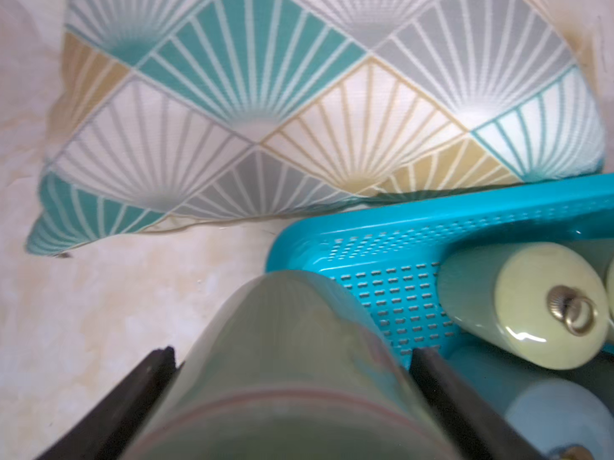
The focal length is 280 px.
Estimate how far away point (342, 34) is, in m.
0.145
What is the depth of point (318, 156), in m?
0.167
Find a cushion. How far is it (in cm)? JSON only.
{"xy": [276, 86], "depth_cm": 15.0}
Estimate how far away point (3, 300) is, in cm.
27.8
